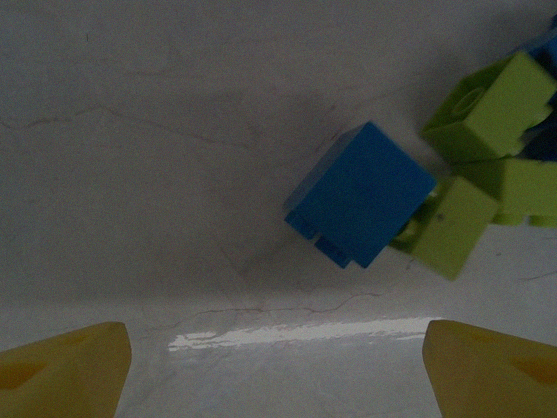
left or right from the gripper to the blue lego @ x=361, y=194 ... Right.
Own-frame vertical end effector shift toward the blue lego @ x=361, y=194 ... Up.
